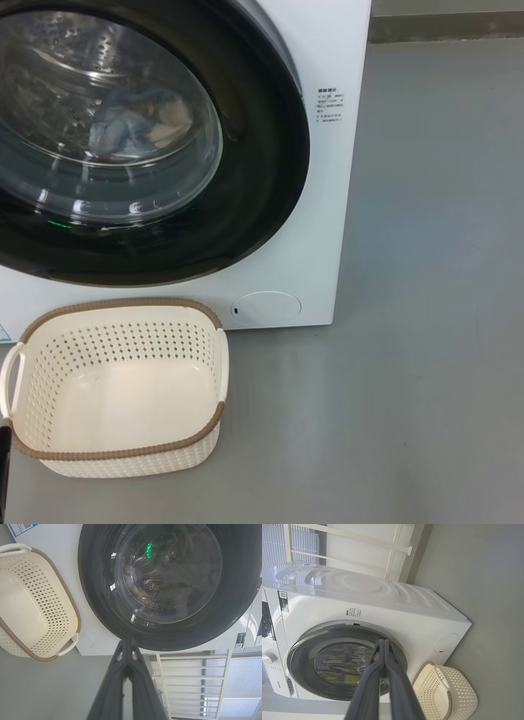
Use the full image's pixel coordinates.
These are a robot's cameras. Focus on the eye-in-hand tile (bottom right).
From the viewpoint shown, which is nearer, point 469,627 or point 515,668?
point 515,668

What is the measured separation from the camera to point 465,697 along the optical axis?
426 millimetres

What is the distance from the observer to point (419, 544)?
3.440 feet

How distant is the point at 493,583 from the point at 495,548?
0.417 feet

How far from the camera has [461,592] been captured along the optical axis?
25.74 inches

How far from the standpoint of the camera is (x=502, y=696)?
0.417m

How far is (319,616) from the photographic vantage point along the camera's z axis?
0.405 metres

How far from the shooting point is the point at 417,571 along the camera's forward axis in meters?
1.167

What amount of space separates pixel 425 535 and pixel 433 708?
1122mm

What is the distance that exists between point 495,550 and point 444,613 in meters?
0.289

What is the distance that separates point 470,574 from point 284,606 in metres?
0.723

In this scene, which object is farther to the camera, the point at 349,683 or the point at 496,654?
the point at 349,683

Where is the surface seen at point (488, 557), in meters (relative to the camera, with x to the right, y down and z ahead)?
(0.363, -0.248, 0.532)

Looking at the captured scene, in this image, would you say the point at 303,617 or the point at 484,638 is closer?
the point at 303,617

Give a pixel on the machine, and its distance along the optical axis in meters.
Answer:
[380,603], 0.449 meters

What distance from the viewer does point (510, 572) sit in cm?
44.3

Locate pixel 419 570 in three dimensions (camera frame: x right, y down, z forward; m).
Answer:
(0.222, -0.432, 1.141)

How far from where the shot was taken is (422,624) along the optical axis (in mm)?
495
